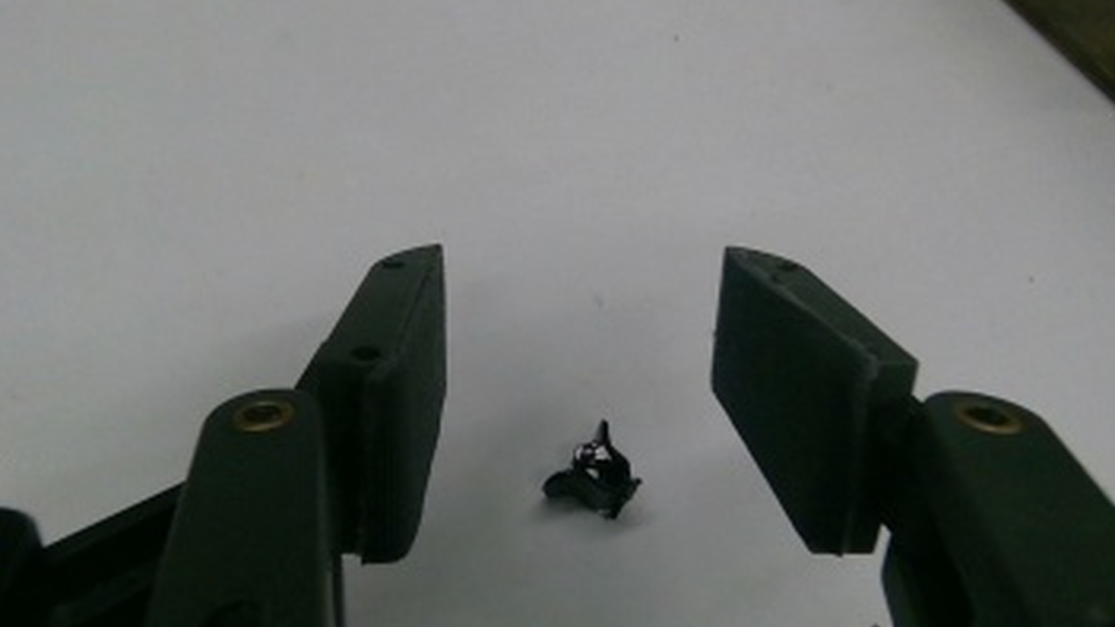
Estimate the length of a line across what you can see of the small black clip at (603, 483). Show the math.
Real size ≈ 1.1 cm
Edge pixels: (574, 456), (623, 501)
Size in the image = sqrt((623 - 574)^2 + (501 - 456)^2) = 67 px
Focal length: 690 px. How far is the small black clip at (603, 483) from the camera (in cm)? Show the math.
Depth = focal length * real size / size in the image = 690 * 1.1 / 67 = 11.3 cm
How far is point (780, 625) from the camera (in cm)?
11.8
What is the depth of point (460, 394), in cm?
13.2
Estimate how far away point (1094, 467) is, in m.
0.14
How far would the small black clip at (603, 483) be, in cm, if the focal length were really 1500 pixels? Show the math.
Depth = focal length * real size / size in the image = 1500 * 1.1 / 67 = 24.6 cm
